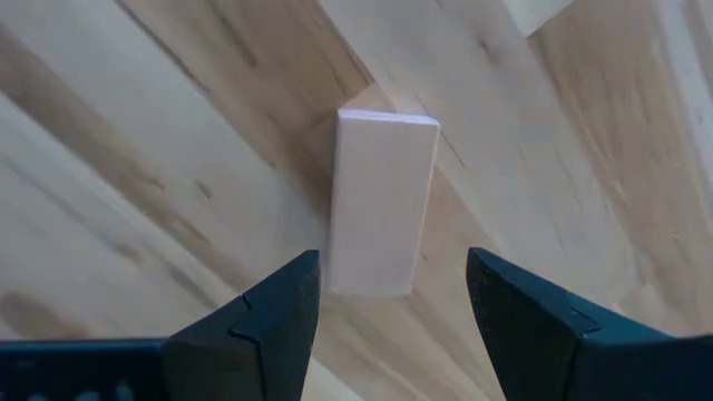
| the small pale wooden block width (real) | 0.03 m |
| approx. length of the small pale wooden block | 0.06 m |
